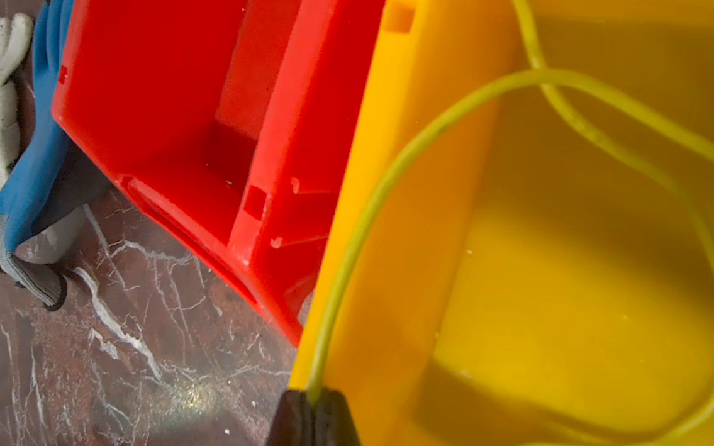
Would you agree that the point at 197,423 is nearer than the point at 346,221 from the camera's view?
No

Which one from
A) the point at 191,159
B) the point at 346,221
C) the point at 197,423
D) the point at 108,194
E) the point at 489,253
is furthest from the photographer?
the point at 108,194

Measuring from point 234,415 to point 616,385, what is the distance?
16.8 cm

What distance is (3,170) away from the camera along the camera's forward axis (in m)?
0.314

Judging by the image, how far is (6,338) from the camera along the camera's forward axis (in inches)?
14.03

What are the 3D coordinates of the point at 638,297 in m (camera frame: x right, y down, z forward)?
(0.081, 0.019, 0.137)

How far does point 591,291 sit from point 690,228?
0.030 metres

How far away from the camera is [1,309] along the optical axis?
35.9cm

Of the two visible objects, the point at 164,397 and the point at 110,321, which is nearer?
the point at 164,397

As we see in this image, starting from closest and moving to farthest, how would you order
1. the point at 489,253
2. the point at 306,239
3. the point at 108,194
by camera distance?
the point at 306,239, the point at 489,253, the point at 108,194

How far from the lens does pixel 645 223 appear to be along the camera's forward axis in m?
0.135

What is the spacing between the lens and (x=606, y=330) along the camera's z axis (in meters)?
0.142

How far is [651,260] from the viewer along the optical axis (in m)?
0.135

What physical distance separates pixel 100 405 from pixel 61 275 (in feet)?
0.295

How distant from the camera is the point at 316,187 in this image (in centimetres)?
11.6

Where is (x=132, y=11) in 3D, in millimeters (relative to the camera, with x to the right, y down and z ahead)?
(-94, -83, 159)

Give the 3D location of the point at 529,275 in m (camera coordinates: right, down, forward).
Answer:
(0.056, 0.015, 0.151)

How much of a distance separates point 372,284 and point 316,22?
0.059 meters

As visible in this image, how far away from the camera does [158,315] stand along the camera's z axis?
0.821ft

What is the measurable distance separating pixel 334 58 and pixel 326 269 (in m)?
0.047

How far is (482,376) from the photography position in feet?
0.526

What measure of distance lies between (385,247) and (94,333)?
27.1 cm

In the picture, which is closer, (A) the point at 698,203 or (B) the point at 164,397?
(A) the point at 698,203
